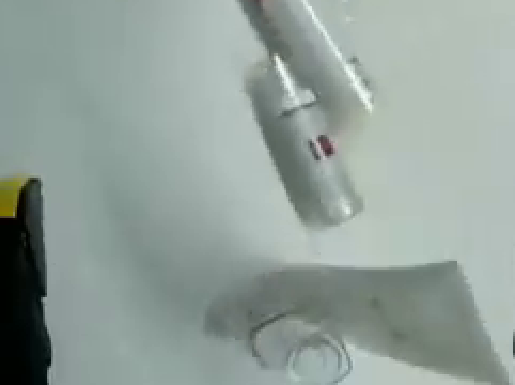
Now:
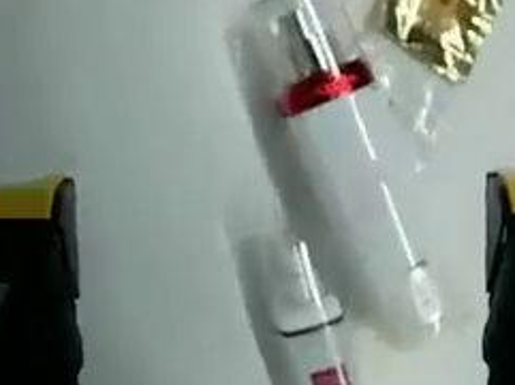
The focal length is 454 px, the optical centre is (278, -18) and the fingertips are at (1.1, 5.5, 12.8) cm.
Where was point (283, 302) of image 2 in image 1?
[275, 97]
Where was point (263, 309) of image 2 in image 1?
[264, 107]
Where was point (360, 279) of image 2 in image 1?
[319, 81]
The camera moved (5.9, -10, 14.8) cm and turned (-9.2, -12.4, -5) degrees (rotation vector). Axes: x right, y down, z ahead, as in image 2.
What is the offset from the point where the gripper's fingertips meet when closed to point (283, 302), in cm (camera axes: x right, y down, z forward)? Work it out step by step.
Match in image 1: (275, 97)
Lens distortion: too large to triangulate
Depth ≈ 14.9 cm
Right of the camera ≈ 0.2 cm
Down from the camera ≈ 12.8 cm
Offset = (right, down, depth) - fingertips = (0.2, 12.8, 14.9) - (1.1, 5.5, 12.8) = (-0.9, 7.3, 2.1) cm
Between the fingers? no
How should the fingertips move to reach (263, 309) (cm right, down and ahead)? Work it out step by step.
Match in image 1: (264, 107)
Lens distortion: too large to triangulate
Depth ≈ 16.7 cm
Right of the camera ≈ -0.7 cm
Down from the camera ≈ 14.8 cm
Offset = (right, down, depth) - fingertips = (-0.7, 14.8, 16.7) - (1.1, 5.5, 12.8) = (-1.8, 9.3, 3.9) cm
Between the fingers? no
